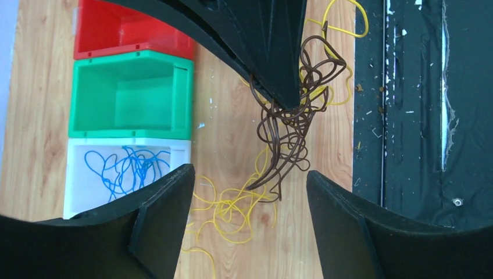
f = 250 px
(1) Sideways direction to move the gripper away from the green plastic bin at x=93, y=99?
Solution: right
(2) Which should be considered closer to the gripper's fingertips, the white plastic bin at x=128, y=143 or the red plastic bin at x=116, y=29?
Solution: white plastic bin
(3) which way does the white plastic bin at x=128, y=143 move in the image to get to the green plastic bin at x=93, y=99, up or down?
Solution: up
